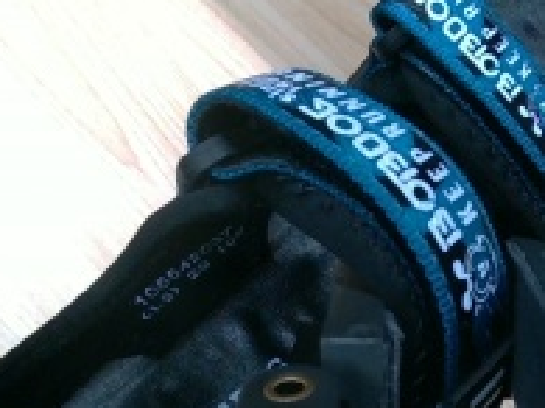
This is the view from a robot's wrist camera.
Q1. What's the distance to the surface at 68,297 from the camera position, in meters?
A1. 0.260 m.

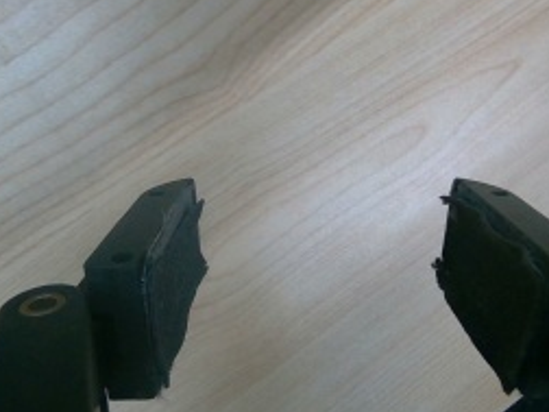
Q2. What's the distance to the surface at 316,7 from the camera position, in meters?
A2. 0.178 m.

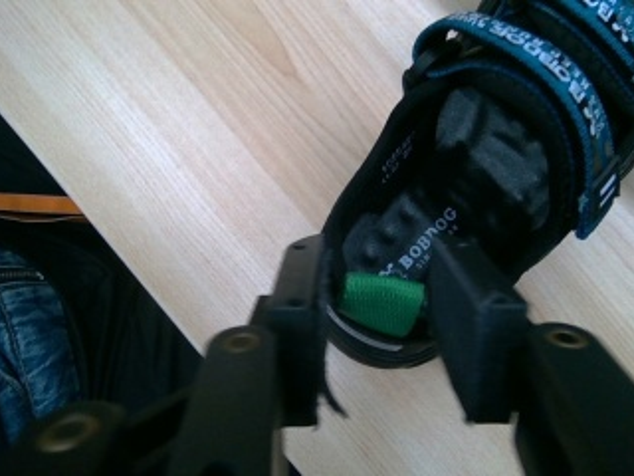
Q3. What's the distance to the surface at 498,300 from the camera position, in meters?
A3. 0.070 m.

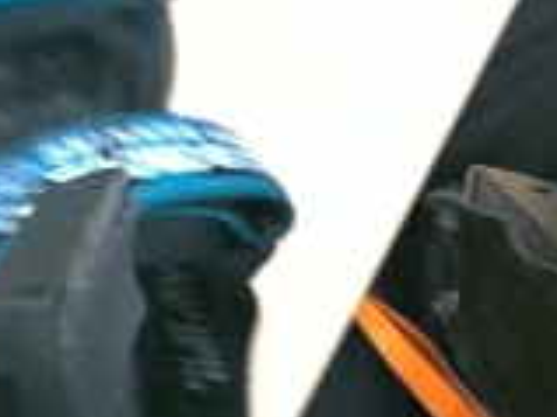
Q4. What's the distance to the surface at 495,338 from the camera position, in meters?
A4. 0.099 m.

